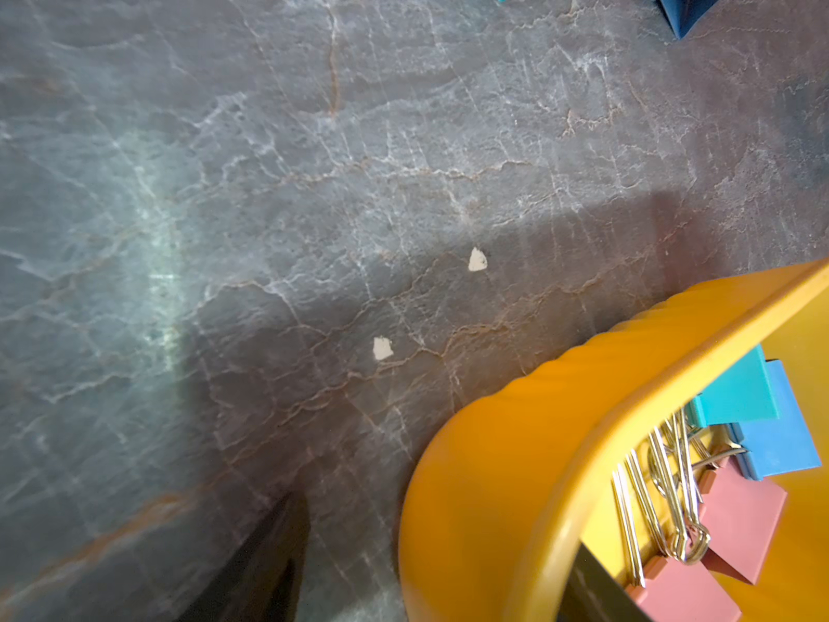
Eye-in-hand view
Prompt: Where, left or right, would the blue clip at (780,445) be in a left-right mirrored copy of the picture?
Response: Left.

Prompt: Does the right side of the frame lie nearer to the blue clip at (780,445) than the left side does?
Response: Yes.

